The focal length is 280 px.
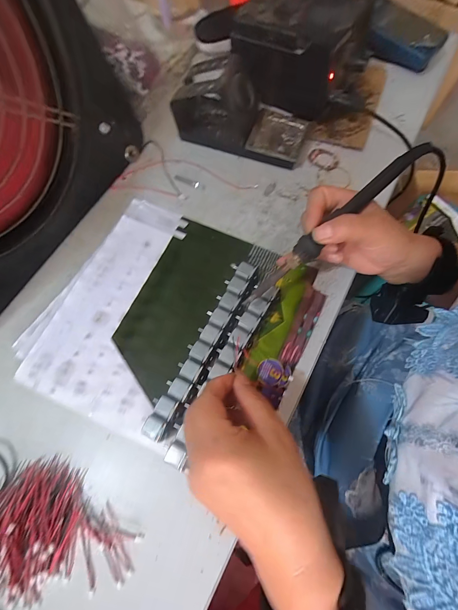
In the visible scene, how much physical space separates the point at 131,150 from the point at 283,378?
13.34 inches

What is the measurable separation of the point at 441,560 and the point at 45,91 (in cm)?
47.1

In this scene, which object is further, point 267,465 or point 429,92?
point 429,92

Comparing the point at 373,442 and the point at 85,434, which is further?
the point at 373,442

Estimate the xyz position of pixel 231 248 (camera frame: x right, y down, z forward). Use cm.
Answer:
(0.5, -6.5, 33.3)

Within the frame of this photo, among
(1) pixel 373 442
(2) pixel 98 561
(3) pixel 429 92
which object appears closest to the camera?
(2) pixel 98 561

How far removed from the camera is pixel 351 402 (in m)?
0.35

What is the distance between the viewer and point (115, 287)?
32.0cm

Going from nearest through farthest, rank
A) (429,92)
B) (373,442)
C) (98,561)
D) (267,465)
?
(267,465) < (98,561) < (373,442) < (429,92)

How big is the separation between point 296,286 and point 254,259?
59 millimetres

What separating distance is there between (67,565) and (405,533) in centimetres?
26.6

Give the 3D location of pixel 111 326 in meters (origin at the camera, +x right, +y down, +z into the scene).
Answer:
(-0.121, 0.024, 0.304)

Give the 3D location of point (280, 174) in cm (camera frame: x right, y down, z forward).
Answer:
(6.9, -16.8, 37.0)

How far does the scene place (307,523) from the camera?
0.15 metres

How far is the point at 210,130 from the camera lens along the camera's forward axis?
402 millimetres

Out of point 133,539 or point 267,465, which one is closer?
point 267,465

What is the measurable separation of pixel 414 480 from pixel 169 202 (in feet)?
1.21

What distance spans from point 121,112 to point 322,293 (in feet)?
1.04

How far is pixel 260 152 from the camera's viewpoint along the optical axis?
364mm

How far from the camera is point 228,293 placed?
297 mm

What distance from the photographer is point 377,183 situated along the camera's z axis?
0.798 ft

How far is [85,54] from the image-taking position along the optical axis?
12.11 inches

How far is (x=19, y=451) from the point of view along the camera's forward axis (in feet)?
0.89
